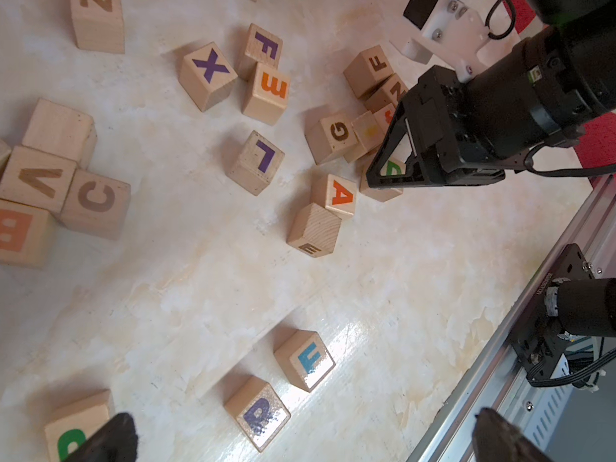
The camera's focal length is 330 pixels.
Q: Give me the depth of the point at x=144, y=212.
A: 23.2 centimetres
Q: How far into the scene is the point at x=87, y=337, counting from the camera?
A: 20.3 centimetres
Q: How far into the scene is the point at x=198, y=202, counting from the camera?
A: 25.1 centimetres
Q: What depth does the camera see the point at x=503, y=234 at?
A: 41.9 centimetres
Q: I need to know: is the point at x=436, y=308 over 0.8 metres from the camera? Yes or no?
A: no
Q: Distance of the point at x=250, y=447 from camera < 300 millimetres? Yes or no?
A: yes
